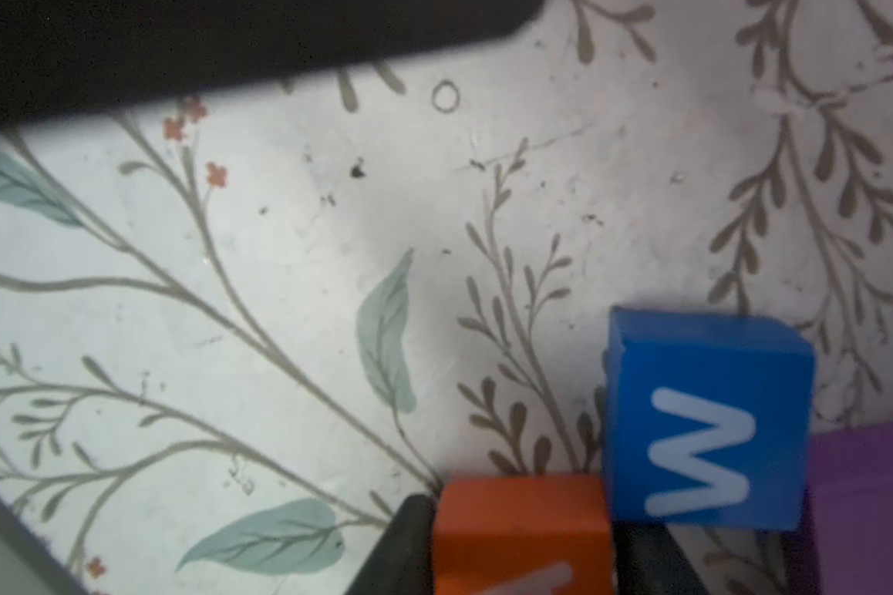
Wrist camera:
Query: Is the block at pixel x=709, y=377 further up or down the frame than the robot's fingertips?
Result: Up
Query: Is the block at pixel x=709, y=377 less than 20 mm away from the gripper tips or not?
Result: No
